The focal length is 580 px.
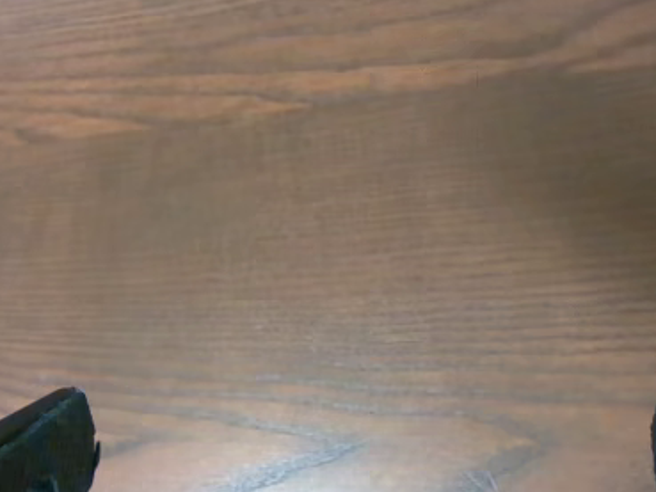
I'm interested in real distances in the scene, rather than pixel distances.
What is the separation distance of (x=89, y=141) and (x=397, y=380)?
244 mm

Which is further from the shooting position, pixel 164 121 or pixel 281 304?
pixel 164 121

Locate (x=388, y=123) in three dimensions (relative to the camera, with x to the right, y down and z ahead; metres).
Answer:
(0.033, -0.067, 0.309)

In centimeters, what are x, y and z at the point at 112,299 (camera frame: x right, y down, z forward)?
(-12.1, 3.0, 33.6)

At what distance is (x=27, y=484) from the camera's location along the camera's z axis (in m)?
0.084

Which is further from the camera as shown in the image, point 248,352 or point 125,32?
point 125,32

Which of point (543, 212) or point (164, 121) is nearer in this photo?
point (543, 212)

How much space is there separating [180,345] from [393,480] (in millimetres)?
131

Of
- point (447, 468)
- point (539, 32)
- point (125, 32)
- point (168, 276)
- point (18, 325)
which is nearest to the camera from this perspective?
point (447, 468)

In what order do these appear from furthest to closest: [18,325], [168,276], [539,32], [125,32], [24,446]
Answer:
[125,32]
[18,325]
[168,276]
[539,32]
[24,446]

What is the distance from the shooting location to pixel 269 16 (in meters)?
0.351

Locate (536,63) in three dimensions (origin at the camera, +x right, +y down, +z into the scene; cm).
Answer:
(10.9, -9.6, 29.1)

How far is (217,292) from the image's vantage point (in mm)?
316

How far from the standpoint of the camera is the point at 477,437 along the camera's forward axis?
0.258 m

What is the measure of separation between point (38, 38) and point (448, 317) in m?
0.344

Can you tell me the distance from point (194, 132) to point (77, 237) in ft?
0.310

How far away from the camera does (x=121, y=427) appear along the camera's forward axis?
314 millimetres

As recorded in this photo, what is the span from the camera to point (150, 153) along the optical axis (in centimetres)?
35.3

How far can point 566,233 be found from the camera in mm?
266

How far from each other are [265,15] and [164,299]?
0.181 m

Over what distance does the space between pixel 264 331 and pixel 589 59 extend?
217mm

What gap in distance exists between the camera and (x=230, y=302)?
1.024ft

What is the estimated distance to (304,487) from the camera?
0.908 feet
